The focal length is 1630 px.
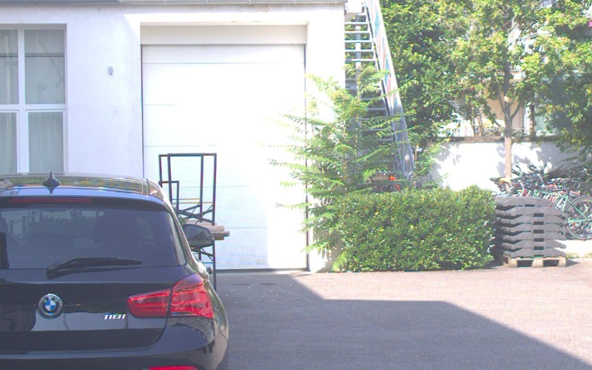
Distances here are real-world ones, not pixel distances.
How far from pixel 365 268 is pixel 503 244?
1990mm

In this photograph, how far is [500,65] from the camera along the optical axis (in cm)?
2985

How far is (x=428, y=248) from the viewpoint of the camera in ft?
71.6

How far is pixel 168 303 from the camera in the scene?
763cm

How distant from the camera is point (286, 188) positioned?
24390mm

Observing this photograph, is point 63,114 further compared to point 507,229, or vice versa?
point 63,114

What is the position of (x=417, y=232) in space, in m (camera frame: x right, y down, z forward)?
(1.62, 0.63, 21.71)

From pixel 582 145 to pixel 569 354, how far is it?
76.5 ft

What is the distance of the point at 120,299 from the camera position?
7.57 m

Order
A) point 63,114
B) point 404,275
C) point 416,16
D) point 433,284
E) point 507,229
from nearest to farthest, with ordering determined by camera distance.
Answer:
point 433,284
point 404,275
point 507,229
point 63,114
point 416,16

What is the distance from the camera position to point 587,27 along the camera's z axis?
30.2 meters

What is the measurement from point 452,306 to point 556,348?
380 centimetres

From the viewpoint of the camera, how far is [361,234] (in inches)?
869

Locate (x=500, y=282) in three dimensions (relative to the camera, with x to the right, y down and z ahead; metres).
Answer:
(2.54, 1.20, 20.15)

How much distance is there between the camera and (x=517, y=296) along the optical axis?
17.9 metres

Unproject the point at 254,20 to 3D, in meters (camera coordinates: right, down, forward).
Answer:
(-0.60, -2.36, 23.59)

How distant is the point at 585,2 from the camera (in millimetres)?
29993

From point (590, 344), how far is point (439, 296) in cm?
470

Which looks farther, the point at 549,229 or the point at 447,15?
the point at 447,15

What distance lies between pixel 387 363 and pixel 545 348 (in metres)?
1.64

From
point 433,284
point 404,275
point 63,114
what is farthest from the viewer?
point 63,114

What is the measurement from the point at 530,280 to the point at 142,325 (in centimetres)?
1332

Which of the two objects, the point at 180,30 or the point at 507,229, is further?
the point at 180,30
